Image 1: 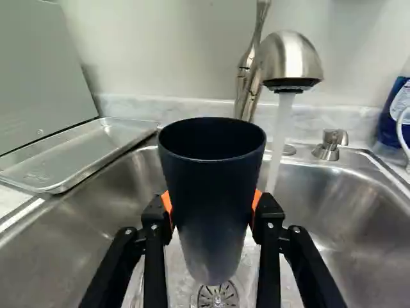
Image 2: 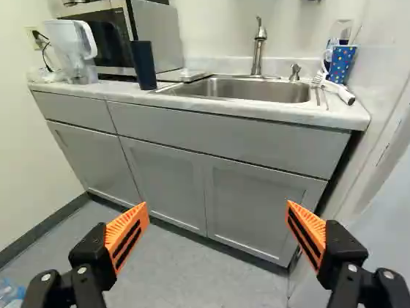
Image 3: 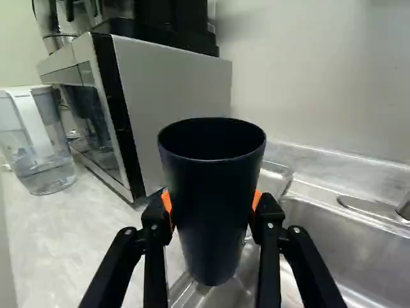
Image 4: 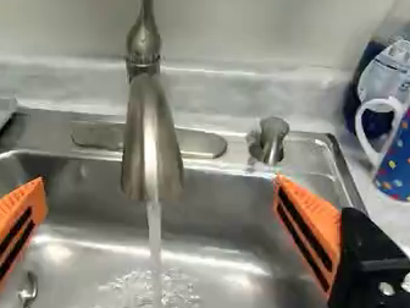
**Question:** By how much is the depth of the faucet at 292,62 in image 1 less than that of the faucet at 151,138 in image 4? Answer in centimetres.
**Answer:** 9.4 centimetres.

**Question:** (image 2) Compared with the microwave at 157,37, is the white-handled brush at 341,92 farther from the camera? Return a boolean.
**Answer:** False

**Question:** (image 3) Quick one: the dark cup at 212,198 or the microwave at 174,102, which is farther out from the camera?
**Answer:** The microwave.

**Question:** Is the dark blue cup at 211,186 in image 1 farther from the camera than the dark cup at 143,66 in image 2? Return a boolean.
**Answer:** False

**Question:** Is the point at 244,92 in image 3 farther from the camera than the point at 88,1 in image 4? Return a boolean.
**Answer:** True

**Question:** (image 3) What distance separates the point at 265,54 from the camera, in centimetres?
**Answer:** 45.5 centimetres.

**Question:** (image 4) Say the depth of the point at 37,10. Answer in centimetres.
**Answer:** 41.4 centimetres.

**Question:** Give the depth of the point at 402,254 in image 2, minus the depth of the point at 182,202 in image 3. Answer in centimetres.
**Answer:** 26.1 centimetres.

